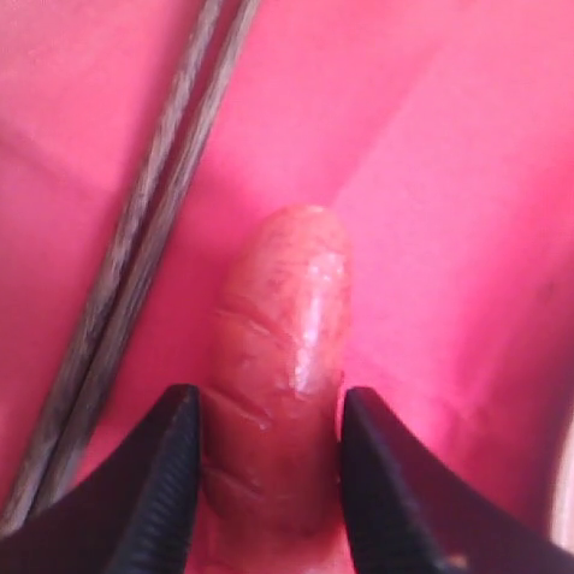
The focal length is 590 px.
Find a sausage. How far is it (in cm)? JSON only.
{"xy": [271, 475], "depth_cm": 10.2}
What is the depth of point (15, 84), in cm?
14.0
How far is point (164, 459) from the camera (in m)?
0.085
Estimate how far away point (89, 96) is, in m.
0.140
